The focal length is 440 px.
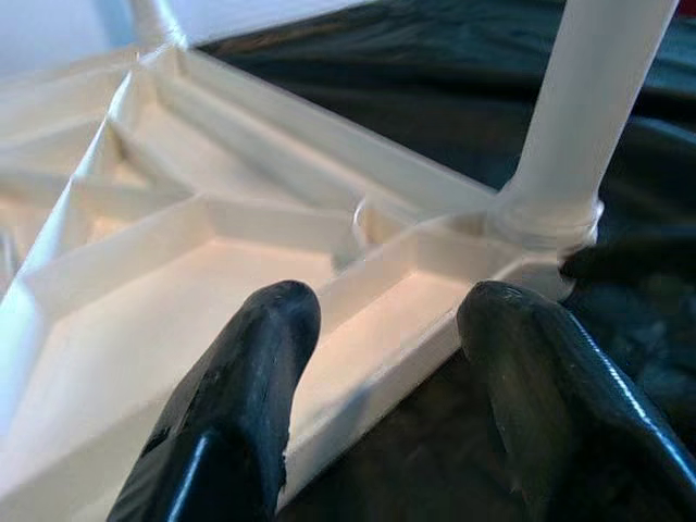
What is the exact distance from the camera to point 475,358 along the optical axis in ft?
0.325

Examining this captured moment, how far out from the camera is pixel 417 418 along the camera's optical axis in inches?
6.11

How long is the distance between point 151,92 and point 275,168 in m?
0.195

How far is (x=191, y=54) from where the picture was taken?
39.7 centimetres

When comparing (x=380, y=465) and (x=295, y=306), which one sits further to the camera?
(x=380, y=465)

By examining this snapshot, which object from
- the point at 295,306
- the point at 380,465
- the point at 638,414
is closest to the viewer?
the point at 638,414

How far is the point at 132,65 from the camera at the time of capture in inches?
15.25

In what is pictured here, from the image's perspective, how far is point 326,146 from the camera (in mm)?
276

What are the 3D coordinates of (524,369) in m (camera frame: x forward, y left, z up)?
(0.073, -0.028, -0.018)

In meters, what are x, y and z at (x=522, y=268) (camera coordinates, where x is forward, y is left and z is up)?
(0.179, -0.067, -0.004)

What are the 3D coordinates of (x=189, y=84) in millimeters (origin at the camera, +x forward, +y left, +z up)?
(377, 139, 146)

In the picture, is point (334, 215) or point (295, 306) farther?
point (334, 215)

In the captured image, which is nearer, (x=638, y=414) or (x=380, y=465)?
(x=638, y=414)

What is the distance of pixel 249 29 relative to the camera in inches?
22.68

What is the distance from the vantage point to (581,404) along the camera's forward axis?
60 millimetres

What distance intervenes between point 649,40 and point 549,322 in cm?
12.9

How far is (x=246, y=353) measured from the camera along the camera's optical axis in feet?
0.227

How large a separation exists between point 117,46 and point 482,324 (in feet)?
1.723

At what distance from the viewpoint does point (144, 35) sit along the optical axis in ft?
1.500

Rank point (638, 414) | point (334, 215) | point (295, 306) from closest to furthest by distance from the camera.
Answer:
point (638, 414)
point (295, 306)
point (334, 215)

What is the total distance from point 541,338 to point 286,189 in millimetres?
207

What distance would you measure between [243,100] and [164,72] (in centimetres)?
10.8
